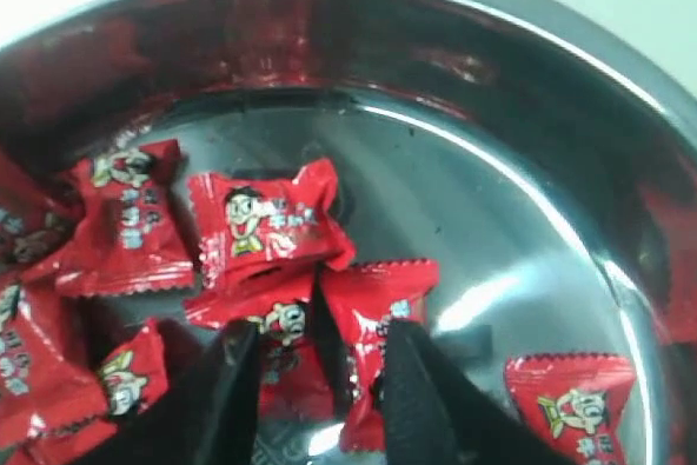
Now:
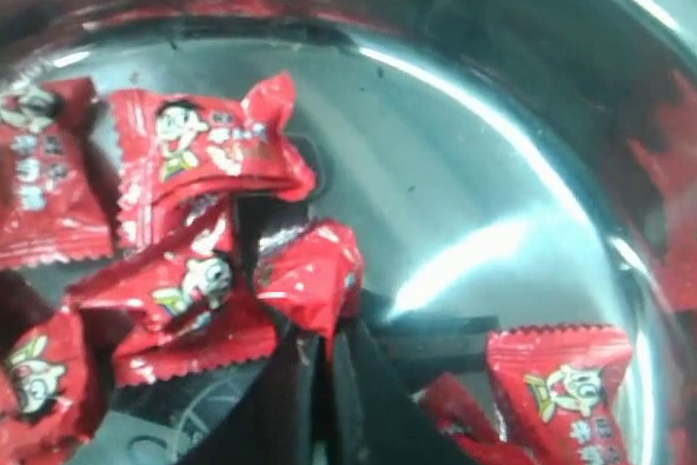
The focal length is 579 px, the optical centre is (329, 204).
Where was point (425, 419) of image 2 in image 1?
on the gripper
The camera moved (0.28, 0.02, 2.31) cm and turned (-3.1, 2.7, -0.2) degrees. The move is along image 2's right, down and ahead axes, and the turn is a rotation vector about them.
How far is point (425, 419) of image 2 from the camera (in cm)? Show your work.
In image 1: it moves with the camera, so can't triangulate
Depth by eye ≈ 8.0 cm
